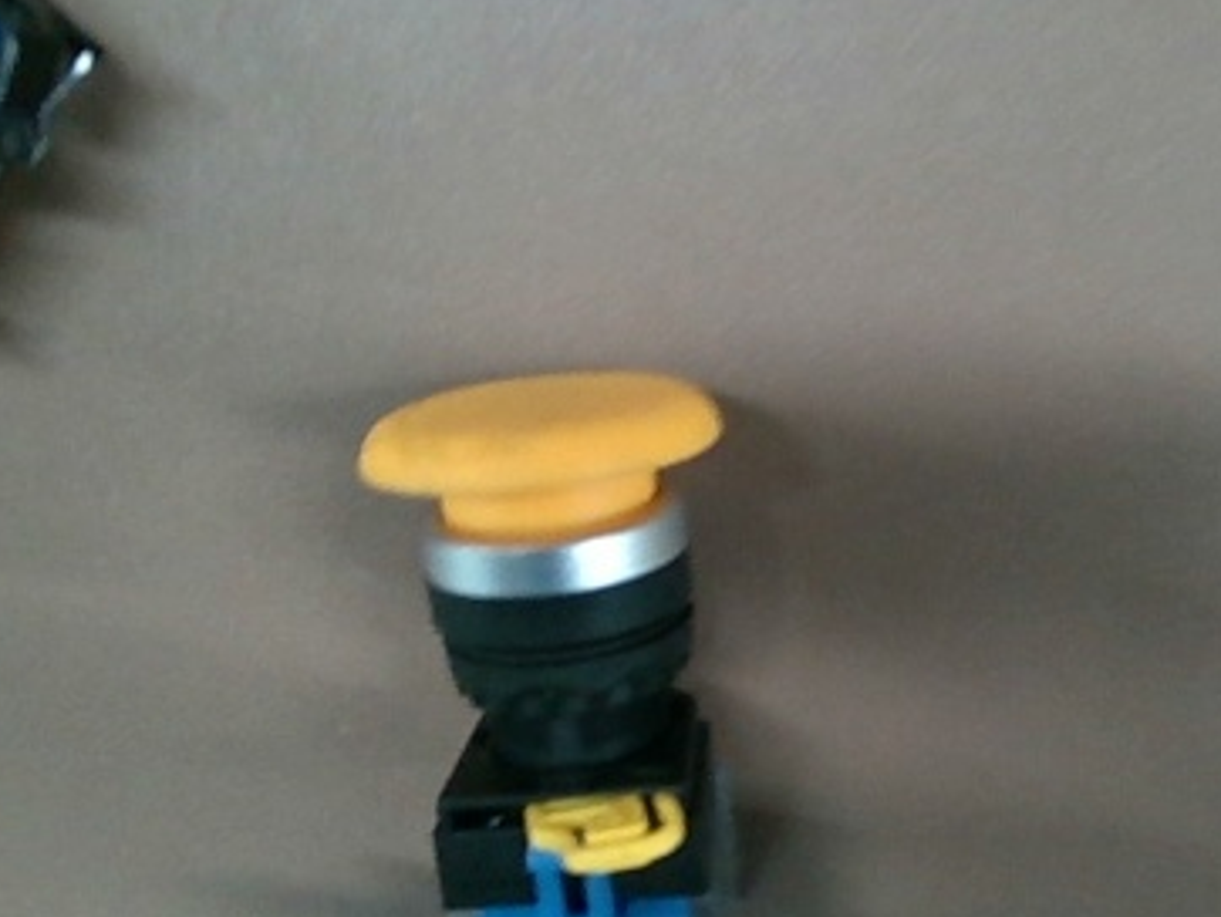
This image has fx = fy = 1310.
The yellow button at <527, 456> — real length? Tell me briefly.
Roughly 1.5 inches at its longest.

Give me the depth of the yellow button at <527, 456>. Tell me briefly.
Approximately 5.4 inches.

